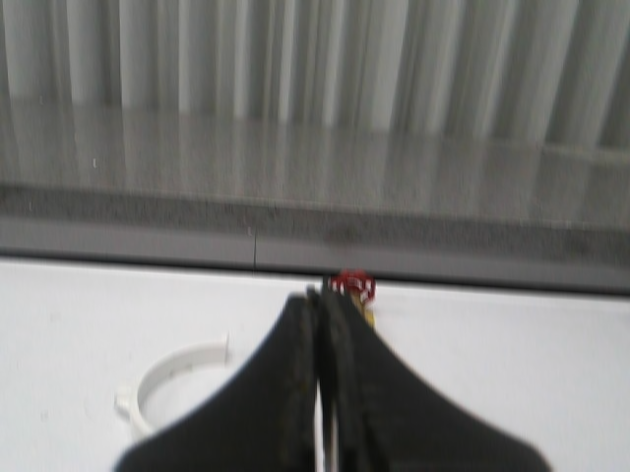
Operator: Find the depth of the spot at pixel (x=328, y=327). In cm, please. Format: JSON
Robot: {"value_cm": 10.7}
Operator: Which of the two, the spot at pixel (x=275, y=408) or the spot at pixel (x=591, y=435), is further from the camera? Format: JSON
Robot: {"value": "spot at pixel (x=591, y=435)"}
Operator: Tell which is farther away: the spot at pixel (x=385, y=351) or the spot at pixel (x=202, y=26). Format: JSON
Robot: {"value": "spot at pixel (x=202, y=26)"}
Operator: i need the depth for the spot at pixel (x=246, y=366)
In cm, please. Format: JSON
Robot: {"value_cm": 8.7}
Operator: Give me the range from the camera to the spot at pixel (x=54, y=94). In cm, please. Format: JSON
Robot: {"value_cm": 115.3}
